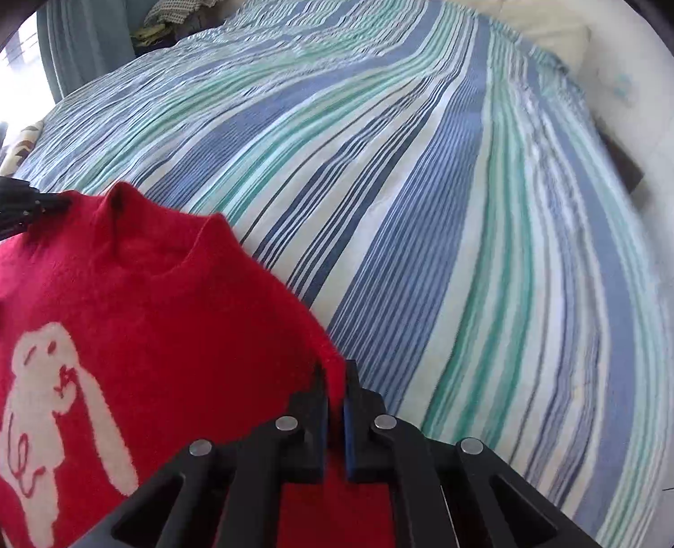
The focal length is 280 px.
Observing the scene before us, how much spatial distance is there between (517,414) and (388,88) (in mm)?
408

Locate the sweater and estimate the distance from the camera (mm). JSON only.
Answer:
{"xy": [160, 312], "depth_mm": 131}

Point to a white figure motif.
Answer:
(52, 420)

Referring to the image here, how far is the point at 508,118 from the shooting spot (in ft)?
1.093

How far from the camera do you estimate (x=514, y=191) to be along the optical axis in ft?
0.719

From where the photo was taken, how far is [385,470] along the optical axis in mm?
60

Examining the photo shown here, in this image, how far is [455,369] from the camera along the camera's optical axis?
135mm

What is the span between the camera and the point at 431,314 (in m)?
0.150

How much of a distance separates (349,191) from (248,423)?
6.39 inches

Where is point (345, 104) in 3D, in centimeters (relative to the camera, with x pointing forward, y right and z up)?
(28.4, 1.0, 20.1)

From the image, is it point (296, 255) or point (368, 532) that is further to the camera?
point (296, 255)

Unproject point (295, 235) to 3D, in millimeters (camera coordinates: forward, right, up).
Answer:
(173, -26, 25)

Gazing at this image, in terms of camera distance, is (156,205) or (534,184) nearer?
(156,205)

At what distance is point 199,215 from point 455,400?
208 mm

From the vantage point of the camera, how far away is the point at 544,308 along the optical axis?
15.3 cm

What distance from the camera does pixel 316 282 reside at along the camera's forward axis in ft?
0.513

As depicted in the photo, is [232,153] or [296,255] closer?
[296,255]

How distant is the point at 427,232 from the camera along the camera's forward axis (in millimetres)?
183

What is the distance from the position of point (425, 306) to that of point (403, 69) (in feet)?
1.672
